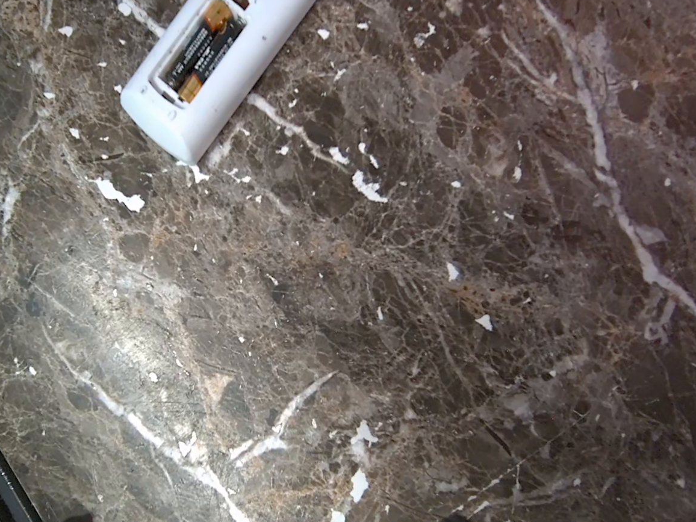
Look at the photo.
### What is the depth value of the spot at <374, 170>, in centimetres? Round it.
22 centimetres

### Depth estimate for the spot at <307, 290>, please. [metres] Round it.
0.21 metres

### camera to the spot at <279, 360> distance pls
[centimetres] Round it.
21 centimetres

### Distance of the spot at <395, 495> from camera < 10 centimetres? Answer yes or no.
no

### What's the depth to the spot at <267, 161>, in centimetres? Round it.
22 centimetres

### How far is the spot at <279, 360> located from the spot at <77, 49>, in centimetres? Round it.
20 centimetres

